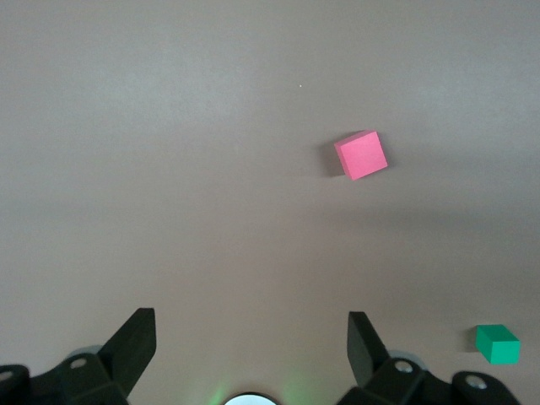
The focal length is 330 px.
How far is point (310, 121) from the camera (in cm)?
55.5
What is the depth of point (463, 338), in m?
0.651
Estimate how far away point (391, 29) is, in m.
0.512
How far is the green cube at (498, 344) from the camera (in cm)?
59.2
